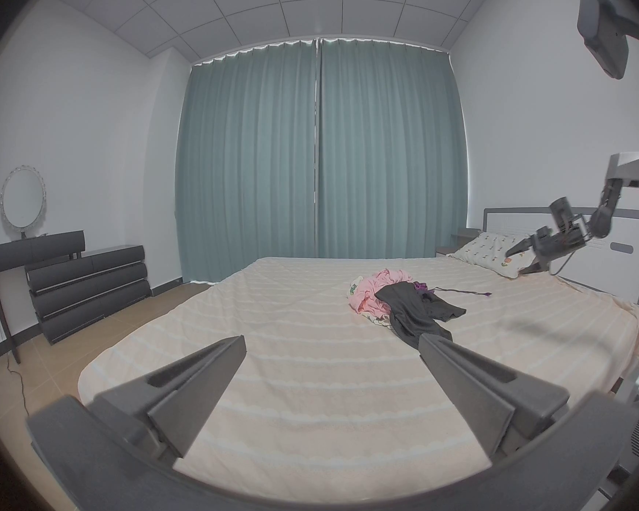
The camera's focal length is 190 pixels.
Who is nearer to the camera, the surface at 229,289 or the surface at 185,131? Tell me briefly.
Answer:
The surface at 229,289, by the look of it.
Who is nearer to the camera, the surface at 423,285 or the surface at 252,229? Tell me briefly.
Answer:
The surface at 423,285, by the look of it.
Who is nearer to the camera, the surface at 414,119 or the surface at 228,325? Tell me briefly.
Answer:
The surface at 228,325, by the look of it.
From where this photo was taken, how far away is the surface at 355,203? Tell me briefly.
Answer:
1.77 metres from the camera.
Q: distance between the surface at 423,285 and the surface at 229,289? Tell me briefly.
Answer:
Approximately 0.89 metres.
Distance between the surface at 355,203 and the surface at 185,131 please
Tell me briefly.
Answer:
It comes to 2.19 metres.
